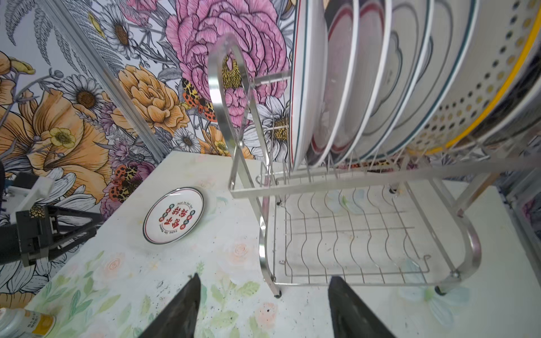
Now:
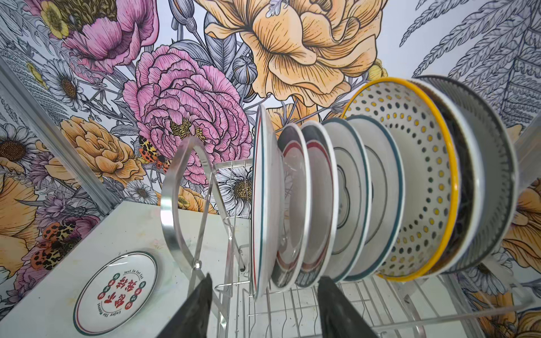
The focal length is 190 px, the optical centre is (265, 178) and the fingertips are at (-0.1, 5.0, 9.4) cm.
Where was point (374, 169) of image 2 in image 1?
[439, 20]
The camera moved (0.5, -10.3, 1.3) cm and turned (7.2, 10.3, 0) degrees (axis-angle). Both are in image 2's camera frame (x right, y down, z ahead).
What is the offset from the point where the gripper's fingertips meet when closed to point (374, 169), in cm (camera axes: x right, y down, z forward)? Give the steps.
In image 1: (439, 20)
Lens distortion: small
With the camera's turn undone = (439, 20) rotated by (-7.2, -10.3, 0) degrees = (374, 73)
Shift in y = 73 - 169 = -96 px
Pixels from centre = 73 - 178 = -105 px
Depth = (focal length · move down - pixels from centre · move ahead) / shift = (190 · (-10.3) - (-105) · 1.3) / (-96) = (-1957 - (-136.5)) / (-96) = -1820.5 / (-96) = 19.0 cm
Right of the camera = (x - centre x) · depth / focal length = (374 - 265) · 19.0 / 190 = 10.9 cm
Down from the camera = (y - centre y) · depth / focal length = (169 - 178) · 19.0 / 190 = -0.9 cm
Offset = (right, down, depth) - fingertips = (10.9, -0.9, 19.0) - (-0.1, 5.0, 9.4) = (11.0, -5.9, 9.6) cm
Between the fingers? no
